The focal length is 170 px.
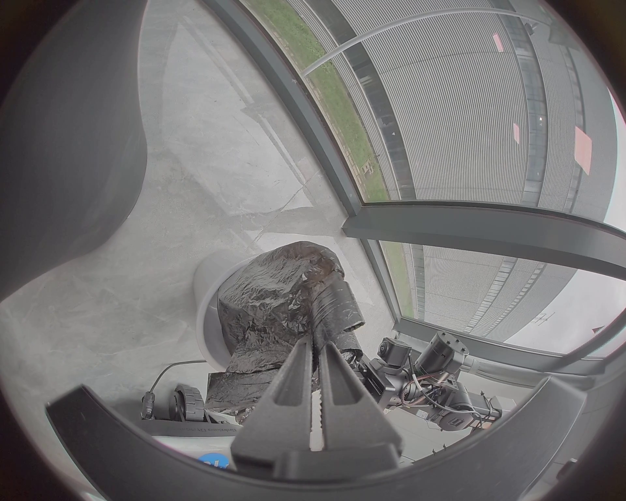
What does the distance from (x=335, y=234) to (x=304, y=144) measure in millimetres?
383

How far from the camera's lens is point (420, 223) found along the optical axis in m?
0.533

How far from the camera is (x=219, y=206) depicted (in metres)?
0.391

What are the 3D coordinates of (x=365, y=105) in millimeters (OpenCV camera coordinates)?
(166, -454, 411)

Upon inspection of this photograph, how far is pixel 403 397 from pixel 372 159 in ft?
2.229

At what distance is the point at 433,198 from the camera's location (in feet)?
1.761

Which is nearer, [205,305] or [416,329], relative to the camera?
[205,305]

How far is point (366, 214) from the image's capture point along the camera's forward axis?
2.364ft

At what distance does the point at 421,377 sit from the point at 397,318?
1636mm

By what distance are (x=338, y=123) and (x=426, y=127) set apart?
0.297m

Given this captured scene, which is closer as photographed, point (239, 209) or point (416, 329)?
point (239, 209)

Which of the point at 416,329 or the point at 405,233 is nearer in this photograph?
the point at 405,233

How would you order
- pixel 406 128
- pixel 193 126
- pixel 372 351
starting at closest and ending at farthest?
1. pixel 193 126
2. pixel 406 128
3. pixel 372 351

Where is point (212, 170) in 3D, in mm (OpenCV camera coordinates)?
(-253, -202, 362)

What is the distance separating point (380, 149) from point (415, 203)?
0.830ft

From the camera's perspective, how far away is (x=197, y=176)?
13.39 inches

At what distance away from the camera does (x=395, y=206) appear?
65.2 cm

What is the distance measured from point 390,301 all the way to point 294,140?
1.323 meters

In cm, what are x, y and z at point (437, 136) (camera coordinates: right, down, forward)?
(36.9, -33.8, 36.8)

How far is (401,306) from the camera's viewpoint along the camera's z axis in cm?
145.5

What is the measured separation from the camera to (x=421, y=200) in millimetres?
575

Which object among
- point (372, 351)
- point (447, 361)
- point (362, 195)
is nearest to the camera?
point (447, 361)

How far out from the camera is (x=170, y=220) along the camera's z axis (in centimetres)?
31.4
